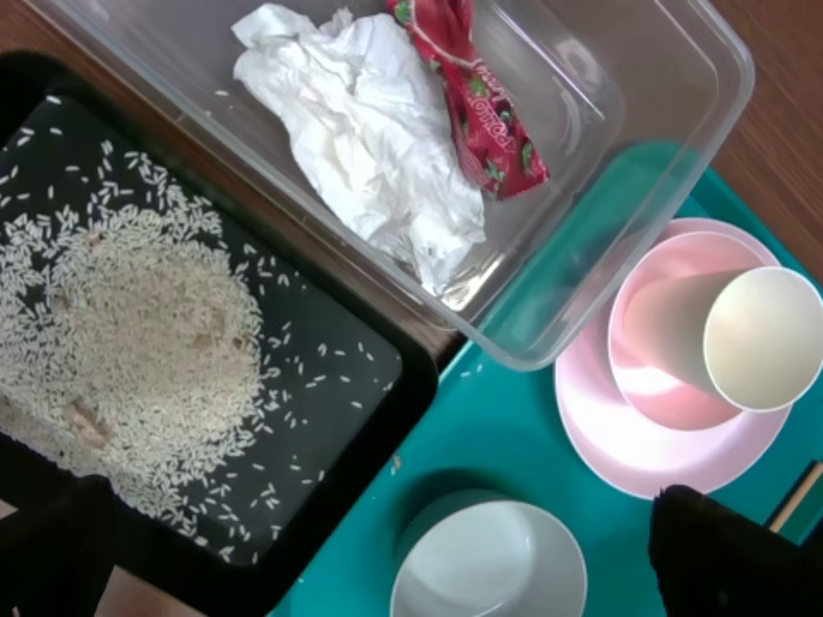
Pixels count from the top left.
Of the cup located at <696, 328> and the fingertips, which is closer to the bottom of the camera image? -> the fingertips
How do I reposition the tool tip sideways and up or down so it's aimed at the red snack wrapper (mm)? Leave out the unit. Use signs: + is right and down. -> (+57, -17)
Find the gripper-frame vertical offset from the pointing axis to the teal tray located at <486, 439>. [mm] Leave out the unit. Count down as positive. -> +162
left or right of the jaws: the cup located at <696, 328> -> right
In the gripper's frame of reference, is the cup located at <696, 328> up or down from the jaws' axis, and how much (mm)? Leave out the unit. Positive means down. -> +60
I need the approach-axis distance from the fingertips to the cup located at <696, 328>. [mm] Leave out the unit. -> 178
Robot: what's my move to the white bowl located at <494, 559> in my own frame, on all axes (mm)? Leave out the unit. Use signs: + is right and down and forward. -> (+71, +236, +185)
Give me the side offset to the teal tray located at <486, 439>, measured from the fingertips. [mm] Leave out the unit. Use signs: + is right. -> +64
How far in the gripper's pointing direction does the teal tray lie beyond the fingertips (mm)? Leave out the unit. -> 216
